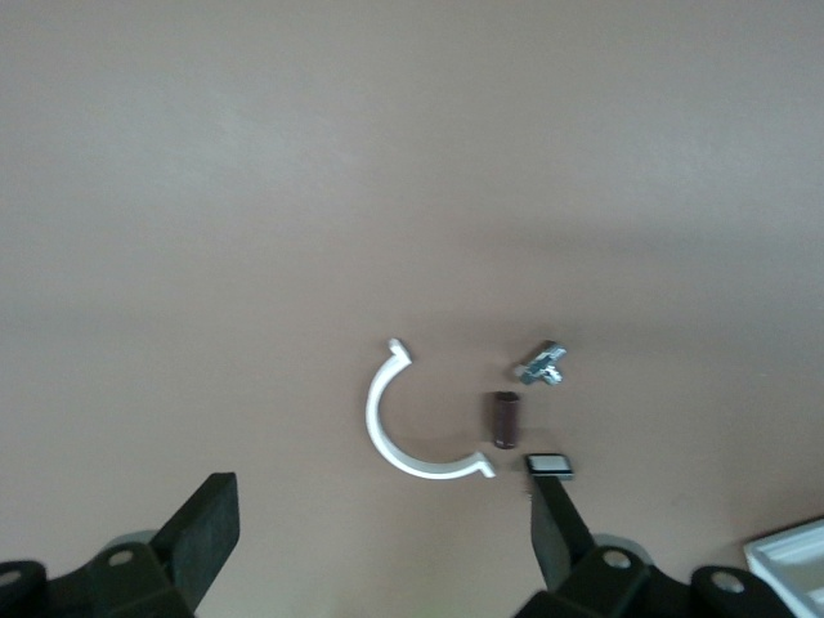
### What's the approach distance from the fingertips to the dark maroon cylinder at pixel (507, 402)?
395 millimetres.

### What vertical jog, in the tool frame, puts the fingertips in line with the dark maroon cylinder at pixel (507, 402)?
72 millimetres down.

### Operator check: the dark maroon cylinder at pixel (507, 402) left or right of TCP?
Right.

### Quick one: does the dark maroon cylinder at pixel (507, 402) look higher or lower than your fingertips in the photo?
Higher.

